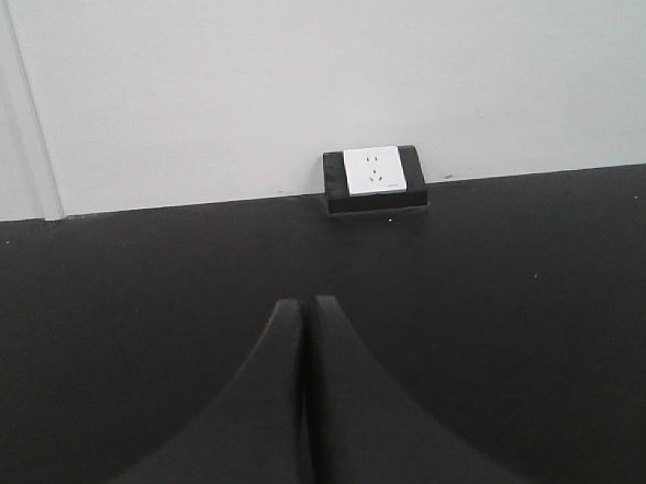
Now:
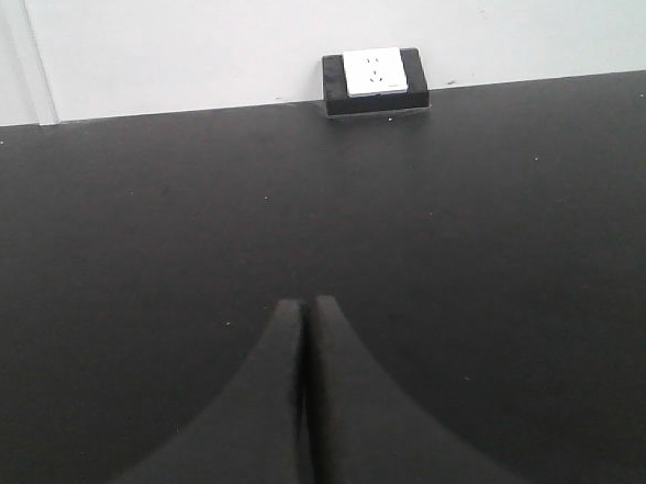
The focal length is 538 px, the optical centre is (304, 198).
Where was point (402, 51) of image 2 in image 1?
[400, 148]
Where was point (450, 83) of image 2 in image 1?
[448, 177]
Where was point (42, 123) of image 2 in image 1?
[47, 218]
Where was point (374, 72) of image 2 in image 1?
[373, 172]
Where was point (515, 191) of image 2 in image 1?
[516, 316]
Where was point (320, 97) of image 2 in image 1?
[321, 190]
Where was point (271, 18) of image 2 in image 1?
[274, 118]
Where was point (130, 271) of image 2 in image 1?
[132, 412]
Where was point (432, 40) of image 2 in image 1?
[429, 138]
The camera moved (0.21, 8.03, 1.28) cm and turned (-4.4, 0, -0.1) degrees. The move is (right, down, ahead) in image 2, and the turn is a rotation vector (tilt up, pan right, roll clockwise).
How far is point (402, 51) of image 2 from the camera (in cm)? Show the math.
Same point in image 1: (400, 148)
Lens distortion: small
With the camera's turn undone = (400, 148) rotated by (4.4, 0, 0.1) degrees = (401, 106)
Parallax in y = 106 − 51 = 55 px
Pixels from centre = 106 − 198 = -92 px
Depth = (focal length × move down − pixels from centre × move ahead) ÷ parallax = (538 × 8.03 − (-92) × 1.28) ÷ 55 = (4320.14 − (-117.76)) ÷ 55 = 4437.9 ÷ 55 = 80.7 cm
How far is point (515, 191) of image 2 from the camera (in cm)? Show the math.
Same point in image 1: (516, 316)
Lens distortion: small
With the camera's turn undone = (516, 316) rotated by (4.4, 0, 0.1) degrees = (513, 274)
Parallax in y = 274 − 191 = 83 px
Pixels from centre = 274 − 198 = 76 px
Depth = (focal length × move down − pixels from centre × move ahead) ÷ parallax = (538 × 8.03 − 76 × 1.28) ÷ 83 = (4320.14 − 97.28) ÷ 83 = 4222.86 ÷ 83 = 50.9 cm
